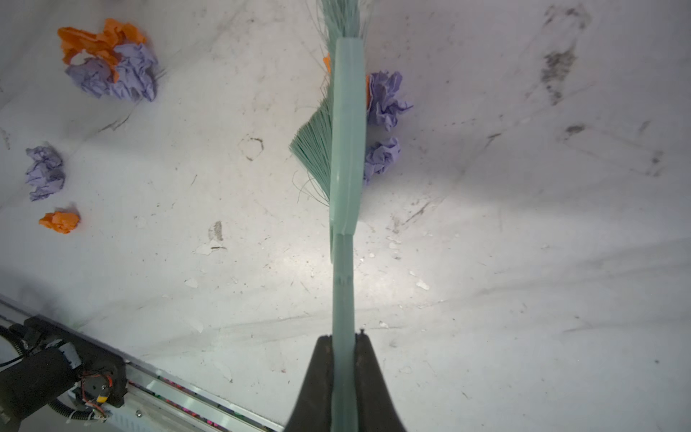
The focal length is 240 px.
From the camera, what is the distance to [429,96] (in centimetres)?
16.3

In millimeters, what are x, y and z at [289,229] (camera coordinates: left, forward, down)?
(45, 212, 16)

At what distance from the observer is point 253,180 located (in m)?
0.214

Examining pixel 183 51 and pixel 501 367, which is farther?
pixel 183 51

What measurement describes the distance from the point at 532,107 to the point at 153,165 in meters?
0.322

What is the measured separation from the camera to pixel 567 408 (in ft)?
0.562

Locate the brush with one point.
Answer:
(346, 130)

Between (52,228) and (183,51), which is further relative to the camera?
(52,228)

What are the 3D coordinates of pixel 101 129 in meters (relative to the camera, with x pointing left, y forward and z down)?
(0.256, 0.258, -0.079)

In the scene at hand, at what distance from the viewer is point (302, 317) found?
0.224m

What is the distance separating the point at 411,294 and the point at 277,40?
8.32 inches

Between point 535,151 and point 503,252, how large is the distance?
64 mm

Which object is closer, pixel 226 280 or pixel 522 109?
pixel 522 109

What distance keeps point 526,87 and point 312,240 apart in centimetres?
17.6

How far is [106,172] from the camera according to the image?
267 mm

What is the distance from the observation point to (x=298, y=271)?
0.216 m

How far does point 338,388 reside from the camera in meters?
0.076

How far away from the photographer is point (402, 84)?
6.54 inches
